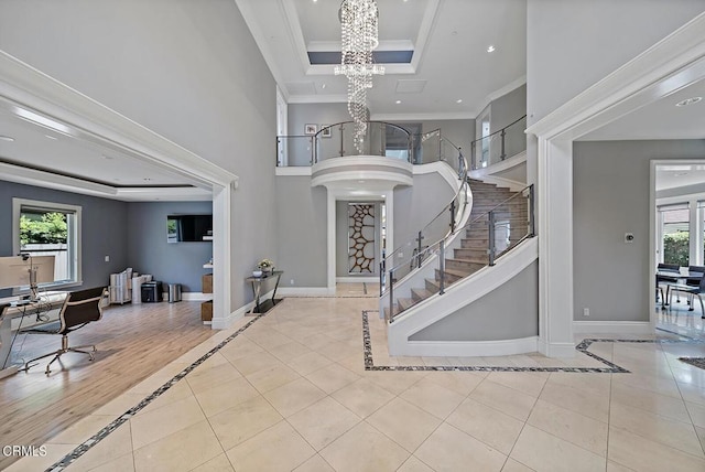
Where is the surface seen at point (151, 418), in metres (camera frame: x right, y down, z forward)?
(-1.79, 1.62, 2.33)

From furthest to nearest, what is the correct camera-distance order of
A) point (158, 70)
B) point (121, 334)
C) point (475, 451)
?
1. point (121, 334)
2. point (158, 70)
3. point (475, 451)

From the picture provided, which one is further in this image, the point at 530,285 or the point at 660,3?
the point at 530,285

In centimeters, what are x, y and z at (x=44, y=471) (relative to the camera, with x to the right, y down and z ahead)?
(-212, 162, 180)

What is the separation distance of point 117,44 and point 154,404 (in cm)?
359

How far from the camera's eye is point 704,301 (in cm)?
650

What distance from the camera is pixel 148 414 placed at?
239 centimetres

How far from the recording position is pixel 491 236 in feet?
12.2

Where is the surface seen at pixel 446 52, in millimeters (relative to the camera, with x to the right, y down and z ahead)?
(2386, -4646, 6641)

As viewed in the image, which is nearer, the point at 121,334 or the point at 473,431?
the point at 473,431

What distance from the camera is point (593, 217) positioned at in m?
4.43

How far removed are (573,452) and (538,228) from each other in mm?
2538

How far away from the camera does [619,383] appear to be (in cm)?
289

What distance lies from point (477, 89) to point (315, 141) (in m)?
5.30

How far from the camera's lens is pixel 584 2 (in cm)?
290

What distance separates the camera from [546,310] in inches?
138

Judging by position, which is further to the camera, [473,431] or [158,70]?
[158,70]

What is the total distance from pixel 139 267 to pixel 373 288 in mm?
6764

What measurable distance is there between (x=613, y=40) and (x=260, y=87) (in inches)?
247

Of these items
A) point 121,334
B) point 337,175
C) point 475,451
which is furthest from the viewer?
point 337,175

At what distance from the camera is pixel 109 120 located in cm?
250

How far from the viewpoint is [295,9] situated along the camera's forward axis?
5.82 m

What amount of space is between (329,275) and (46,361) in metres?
5.26
